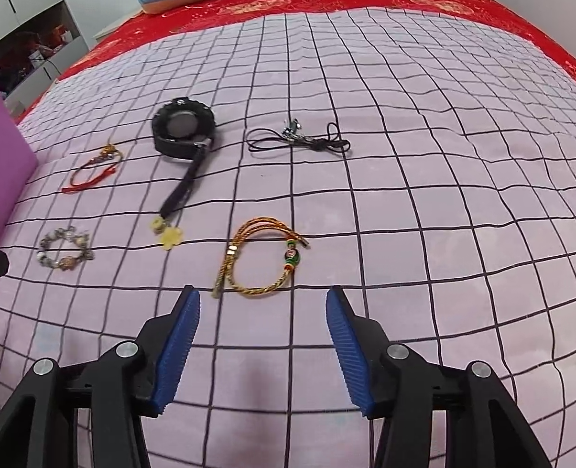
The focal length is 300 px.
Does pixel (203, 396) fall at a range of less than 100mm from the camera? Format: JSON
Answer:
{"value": false}
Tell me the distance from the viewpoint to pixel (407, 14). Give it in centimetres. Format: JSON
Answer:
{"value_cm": 49.5}
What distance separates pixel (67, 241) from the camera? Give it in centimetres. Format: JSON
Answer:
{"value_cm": 23.5}
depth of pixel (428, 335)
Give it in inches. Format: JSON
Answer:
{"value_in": 6.4}
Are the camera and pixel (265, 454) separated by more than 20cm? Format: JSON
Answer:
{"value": false}
